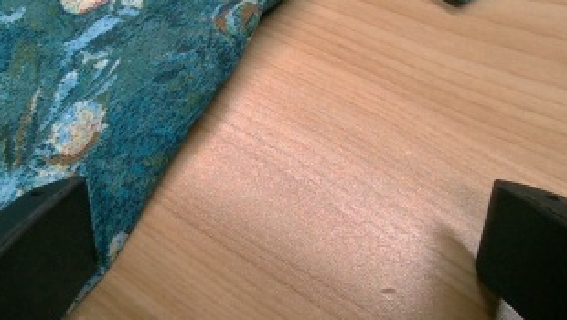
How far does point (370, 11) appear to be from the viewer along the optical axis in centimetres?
13.9

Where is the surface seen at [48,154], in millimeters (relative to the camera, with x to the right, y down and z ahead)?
(-65, -2, 104)

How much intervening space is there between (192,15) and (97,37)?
0.103 ft

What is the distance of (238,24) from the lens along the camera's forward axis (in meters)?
0.117

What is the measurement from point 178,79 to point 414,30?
0.079 m

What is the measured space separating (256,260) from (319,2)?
3.62 inches

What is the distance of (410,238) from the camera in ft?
0.335

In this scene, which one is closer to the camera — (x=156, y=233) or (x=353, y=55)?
(x=156, y=233)

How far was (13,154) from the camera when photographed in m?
0.104

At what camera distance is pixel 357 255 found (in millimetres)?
99

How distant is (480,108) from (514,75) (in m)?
0.019

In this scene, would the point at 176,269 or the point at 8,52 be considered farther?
the point at 8,52

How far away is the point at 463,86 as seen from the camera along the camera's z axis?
126mm

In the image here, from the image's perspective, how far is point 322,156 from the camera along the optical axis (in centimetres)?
11.1

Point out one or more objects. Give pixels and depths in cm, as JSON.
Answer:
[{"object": "shirt", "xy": [26, 74], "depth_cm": 11.4}]

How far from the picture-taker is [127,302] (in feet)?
0.294

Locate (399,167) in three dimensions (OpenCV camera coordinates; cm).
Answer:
(3.1, 0.2, 11.1)

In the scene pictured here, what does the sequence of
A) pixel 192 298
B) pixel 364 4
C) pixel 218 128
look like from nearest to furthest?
pixel 192 298, pixel 218 128, pixel 364 4
